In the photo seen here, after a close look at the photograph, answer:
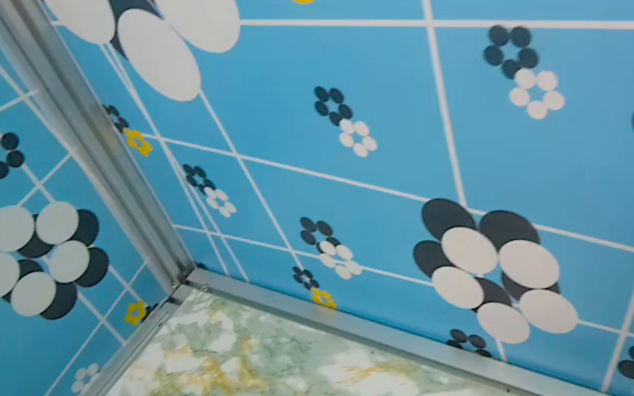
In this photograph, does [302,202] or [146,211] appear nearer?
[302,202]

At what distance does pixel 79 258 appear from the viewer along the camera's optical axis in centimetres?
73.0

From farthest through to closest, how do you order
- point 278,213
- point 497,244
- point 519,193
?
point 278,213
point 497,244
point 519,193

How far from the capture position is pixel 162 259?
2.594ft

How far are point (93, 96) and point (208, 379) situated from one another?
32.3 cm

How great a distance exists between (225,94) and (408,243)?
22.0cm

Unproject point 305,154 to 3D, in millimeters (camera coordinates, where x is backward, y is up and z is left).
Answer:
(-535, 39, 5)

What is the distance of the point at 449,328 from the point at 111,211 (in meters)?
0.44

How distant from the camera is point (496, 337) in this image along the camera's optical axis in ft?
1.83

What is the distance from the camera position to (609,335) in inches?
18.40

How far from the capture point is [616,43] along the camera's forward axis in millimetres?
309

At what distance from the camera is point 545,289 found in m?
0.48

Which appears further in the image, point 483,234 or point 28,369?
point 28,369

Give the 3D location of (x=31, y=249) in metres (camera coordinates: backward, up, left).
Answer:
(-0.683, -0.054, 0.309)

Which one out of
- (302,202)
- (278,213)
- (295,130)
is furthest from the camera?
(278,213)

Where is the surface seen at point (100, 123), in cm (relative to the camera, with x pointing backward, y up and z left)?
(-67.4, 7.9, 23.5)

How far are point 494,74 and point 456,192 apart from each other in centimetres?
12.0

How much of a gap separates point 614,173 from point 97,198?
0.60 m

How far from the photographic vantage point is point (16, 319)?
0.68m

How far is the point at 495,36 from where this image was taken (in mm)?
350

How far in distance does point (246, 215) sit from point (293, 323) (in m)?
0.13

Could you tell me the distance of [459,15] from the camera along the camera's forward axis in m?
0.35
